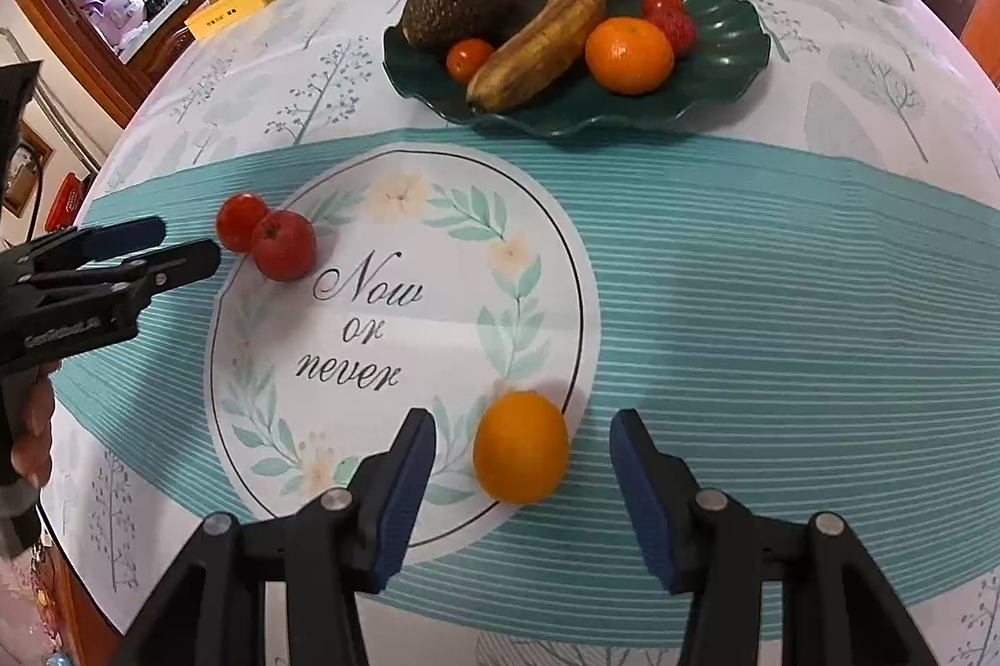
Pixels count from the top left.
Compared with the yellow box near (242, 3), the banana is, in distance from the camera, closer.
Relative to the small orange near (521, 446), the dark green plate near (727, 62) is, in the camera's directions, 0.115 m to the right, 0.178 m up and 0.066 m forward.
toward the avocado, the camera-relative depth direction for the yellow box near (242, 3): closer
